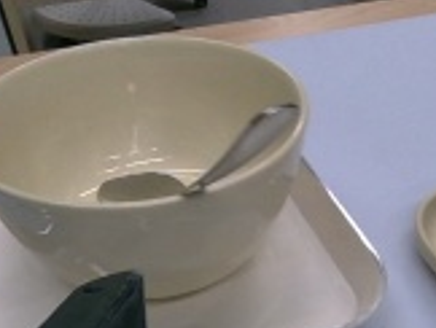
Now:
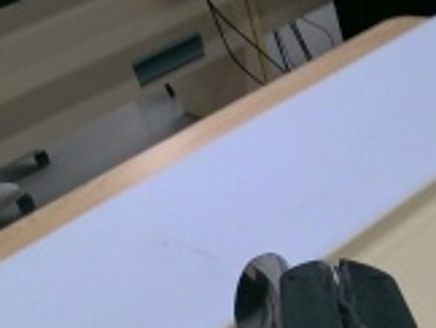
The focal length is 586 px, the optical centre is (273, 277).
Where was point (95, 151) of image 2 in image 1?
[254, 9]
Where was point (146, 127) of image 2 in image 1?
[311, 3]
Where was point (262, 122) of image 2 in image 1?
out of view
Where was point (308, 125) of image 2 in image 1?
out of view
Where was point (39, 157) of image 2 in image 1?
out of view
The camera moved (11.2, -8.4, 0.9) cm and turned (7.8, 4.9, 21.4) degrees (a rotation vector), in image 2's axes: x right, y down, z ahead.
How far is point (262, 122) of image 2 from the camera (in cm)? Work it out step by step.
In image 1: out of view, so can't triangulate
Depth by eye ≈ 49.7 cm
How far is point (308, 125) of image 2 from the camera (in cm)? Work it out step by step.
In image 1: out of view, so can't triangulate
Depth by eye ≈ 47.2 cm
